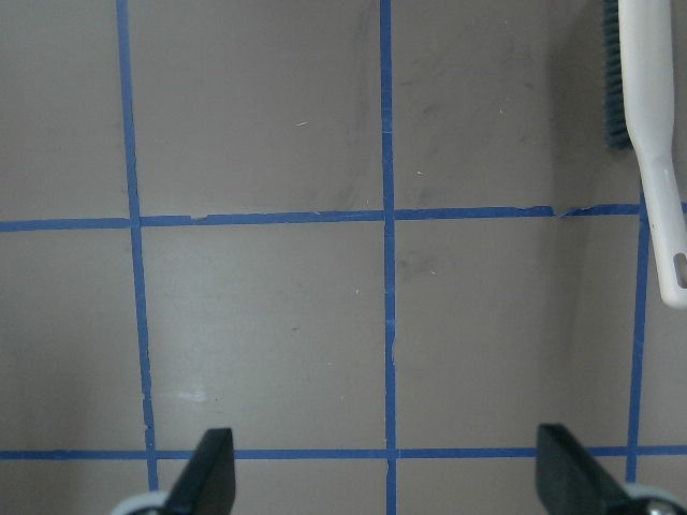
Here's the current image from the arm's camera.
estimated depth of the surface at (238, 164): 468 millimeters.
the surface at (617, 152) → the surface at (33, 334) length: 587 millimeters.
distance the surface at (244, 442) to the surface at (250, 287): 160 millimeters.
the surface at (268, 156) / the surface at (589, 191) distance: 299 millimeters.
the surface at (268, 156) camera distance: 466 millimeters.
